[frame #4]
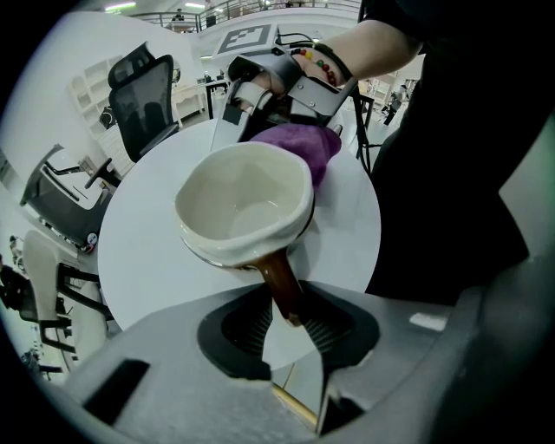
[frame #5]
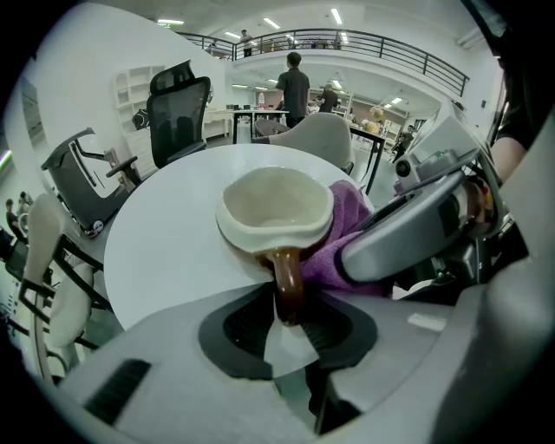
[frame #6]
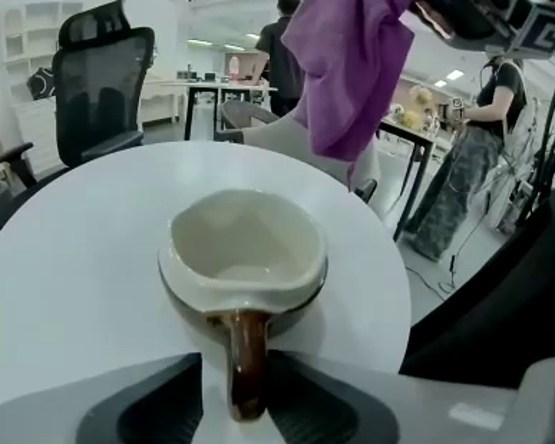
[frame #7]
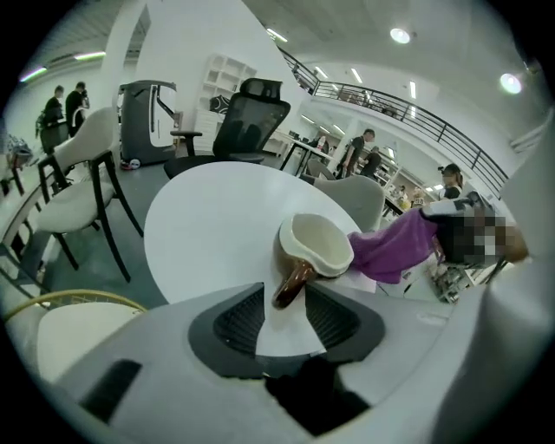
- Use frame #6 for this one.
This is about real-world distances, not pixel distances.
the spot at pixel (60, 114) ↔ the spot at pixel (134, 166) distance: 87.4 cm.
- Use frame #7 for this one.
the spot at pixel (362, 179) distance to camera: 71.9 cm.
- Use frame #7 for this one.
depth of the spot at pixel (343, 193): 76.6 cm.
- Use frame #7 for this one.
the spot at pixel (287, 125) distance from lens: 345.2 cm.
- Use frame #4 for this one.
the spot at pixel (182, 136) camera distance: 25.3 cm.
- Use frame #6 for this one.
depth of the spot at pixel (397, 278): 22.1 cm.
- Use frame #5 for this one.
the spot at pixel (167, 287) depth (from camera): 10.5 cm.
